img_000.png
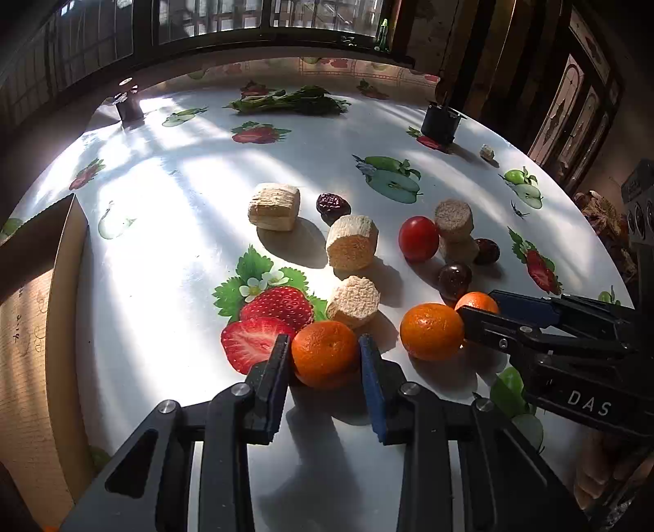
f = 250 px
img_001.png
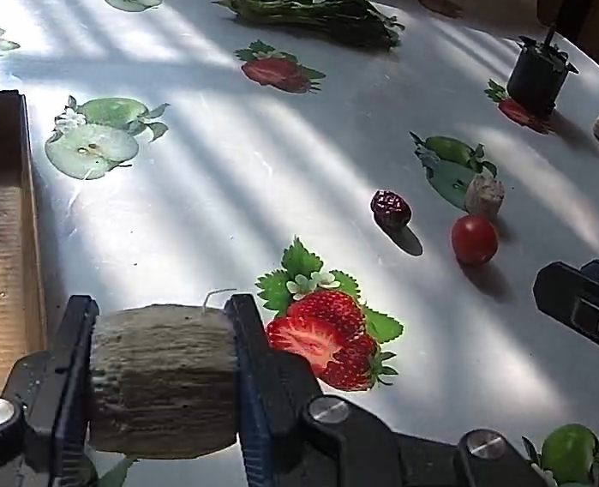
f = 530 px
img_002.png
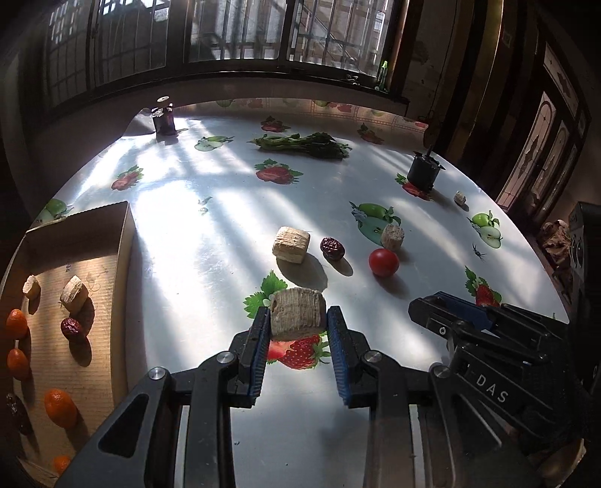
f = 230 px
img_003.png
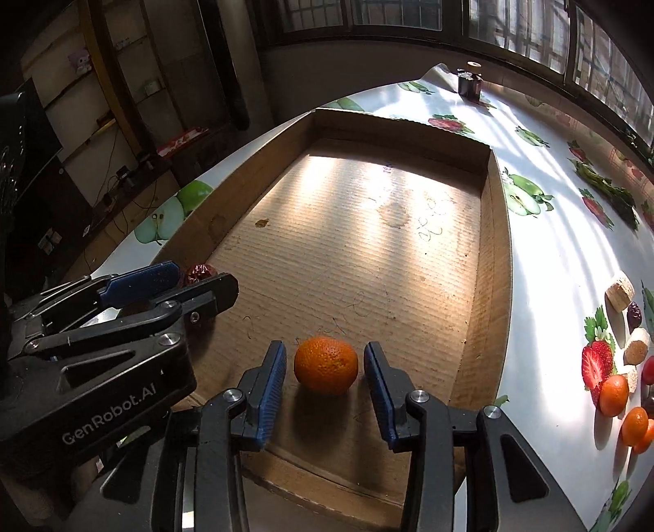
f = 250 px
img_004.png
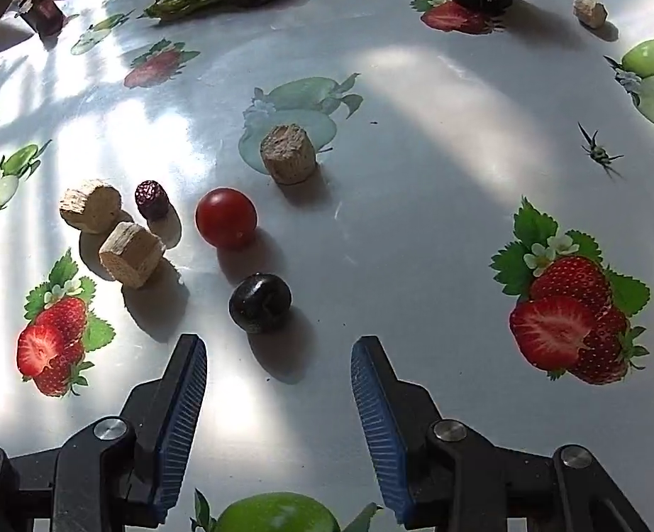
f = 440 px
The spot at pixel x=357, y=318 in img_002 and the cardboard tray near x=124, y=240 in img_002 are 23.9 cm apart.
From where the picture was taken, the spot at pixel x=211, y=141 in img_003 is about 110.5 cm away.
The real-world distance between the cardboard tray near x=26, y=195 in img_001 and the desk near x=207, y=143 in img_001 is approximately 13.3 cm.
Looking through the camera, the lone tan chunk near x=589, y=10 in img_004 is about 25.1 cm away.
